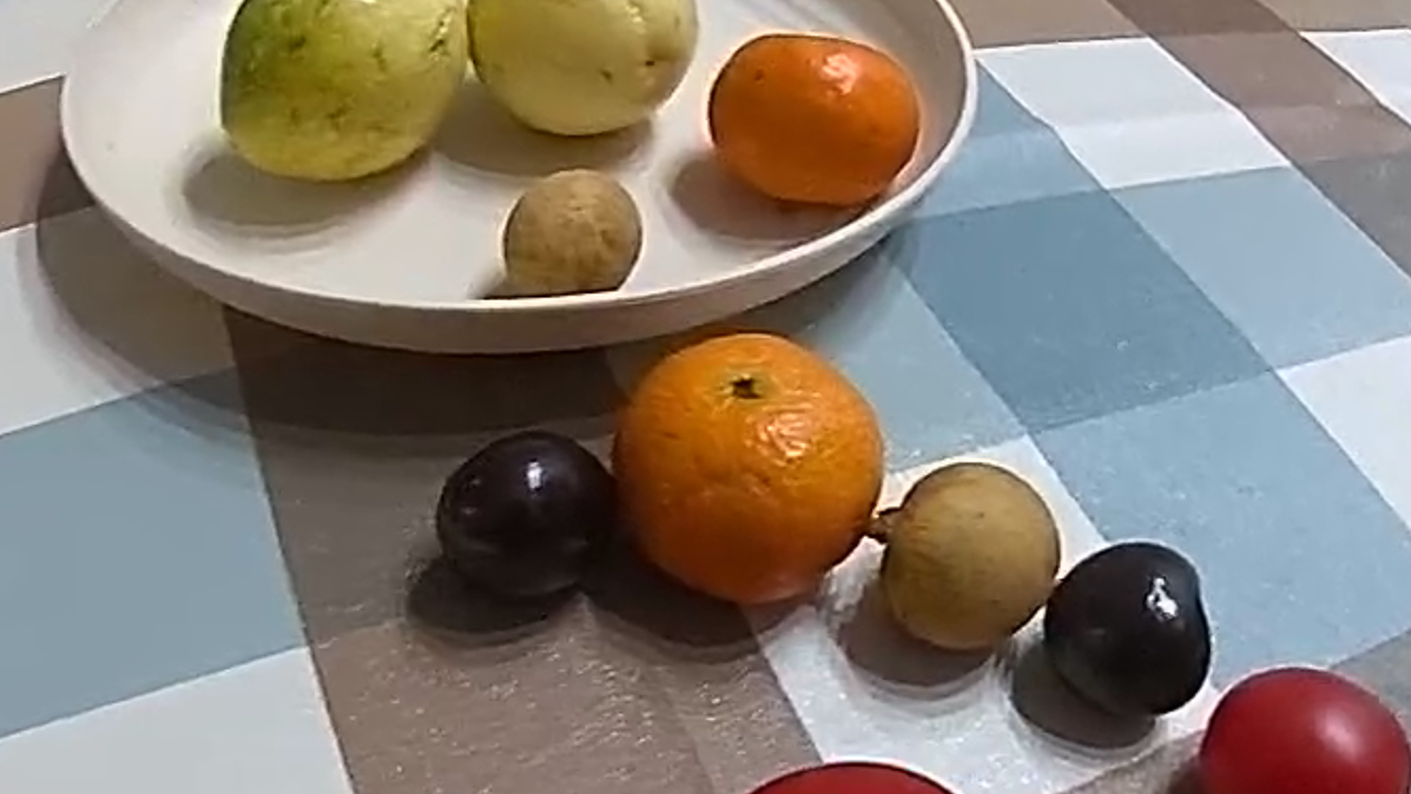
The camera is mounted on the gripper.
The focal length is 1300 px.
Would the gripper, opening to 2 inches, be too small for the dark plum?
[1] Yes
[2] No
[2]
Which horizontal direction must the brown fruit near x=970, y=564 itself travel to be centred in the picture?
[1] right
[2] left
[2]
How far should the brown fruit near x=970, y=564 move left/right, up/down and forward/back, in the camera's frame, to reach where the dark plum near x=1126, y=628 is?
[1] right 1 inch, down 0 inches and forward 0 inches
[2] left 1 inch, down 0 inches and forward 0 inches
[1]
